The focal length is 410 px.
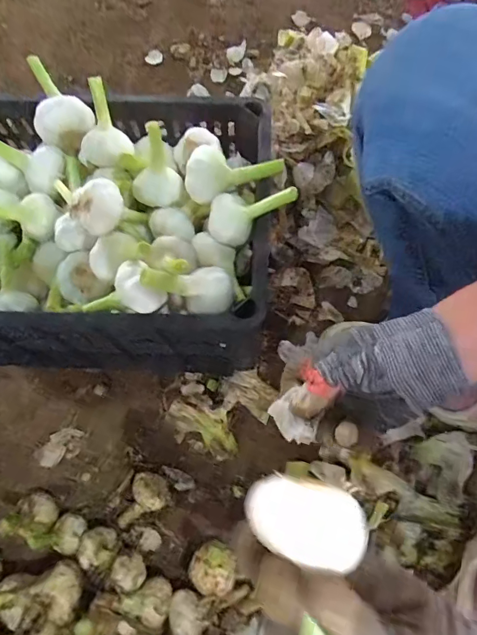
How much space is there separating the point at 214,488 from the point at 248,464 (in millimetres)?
58

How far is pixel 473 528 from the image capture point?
515 millimetres

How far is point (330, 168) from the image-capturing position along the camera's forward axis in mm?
583

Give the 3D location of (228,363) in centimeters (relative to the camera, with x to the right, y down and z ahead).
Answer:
(-1.4, 6.9, 60.7)

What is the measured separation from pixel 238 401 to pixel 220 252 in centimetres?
24.2

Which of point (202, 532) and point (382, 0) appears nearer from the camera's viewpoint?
point (202, 532)

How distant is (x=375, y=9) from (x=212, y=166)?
2.457 feet

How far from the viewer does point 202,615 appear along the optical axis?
1.572 feet

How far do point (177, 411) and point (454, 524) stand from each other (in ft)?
1.290

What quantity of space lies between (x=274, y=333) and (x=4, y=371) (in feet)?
1.345

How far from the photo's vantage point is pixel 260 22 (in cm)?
87.0

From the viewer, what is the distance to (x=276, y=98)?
1.953 ft

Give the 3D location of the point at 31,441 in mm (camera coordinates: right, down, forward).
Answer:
(-297, 179, 586)

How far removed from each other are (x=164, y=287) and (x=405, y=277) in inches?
9.32

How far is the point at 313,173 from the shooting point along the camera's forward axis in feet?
1.883

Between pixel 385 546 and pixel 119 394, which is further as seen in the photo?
pixel 119 394

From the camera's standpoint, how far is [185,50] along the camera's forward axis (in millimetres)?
820

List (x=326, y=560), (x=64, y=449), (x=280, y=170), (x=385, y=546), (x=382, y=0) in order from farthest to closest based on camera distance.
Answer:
(x=382, y=0) > (x=64, y=449) > (x=385, y=546) > (x=280, y=170) > (x=326, y=560)

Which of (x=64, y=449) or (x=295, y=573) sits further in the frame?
(x=64, y=449)

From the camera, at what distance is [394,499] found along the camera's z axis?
1.774ft

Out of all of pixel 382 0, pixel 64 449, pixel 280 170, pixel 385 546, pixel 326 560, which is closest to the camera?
pixel 326 560

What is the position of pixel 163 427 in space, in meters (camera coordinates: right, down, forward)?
(-0.110, 0.161, 0.598)

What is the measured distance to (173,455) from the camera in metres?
0.587
